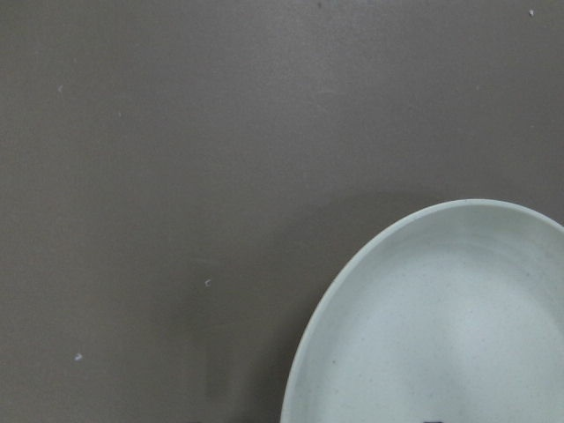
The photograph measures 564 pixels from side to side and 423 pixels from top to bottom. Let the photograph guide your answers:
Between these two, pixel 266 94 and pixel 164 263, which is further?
pixel 266 94

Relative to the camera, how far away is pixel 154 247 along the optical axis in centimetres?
16.9

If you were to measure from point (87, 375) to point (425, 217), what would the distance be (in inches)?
6.05

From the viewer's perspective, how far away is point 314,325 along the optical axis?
163 millimetres

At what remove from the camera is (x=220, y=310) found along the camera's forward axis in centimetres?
17.4

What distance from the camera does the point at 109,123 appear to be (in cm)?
17.0

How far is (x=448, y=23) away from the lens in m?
0.234

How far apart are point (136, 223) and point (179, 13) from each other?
97 mm

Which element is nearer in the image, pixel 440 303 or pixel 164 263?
pixel 164 263

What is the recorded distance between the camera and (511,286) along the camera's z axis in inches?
8.51

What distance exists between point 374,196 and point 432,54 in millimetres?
91

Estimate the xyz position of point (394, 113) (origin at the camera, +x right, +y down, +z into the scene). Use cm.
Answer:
(5.8, -5.3, 21.4)

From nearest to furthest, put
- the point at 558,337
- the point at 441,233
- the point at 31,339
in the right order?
the point at 31,339 → the point at 441,233 → the point at 558,337

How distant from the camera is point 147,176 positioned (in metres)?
0.172

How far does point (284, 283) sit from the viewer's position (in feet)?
0.603

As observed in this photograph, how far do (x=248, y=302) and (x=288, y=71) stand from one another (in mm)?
111

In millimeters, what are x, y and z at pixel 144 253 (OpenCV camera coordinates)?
(-56, 16, 167)

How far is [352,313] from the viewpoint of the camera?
183 mm

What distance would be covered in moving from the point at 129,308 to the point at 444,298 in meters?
0.148

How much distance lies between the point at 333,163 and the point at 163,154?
0.079 m

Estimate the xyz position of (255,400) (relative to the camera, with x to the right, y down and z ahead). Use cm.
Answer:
(-1.2, 7.9, 17.3)

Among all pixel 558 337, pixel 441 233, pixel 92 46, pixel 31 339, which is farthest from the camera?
pixel 558 337

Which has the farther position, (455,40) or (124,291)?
(455,40)
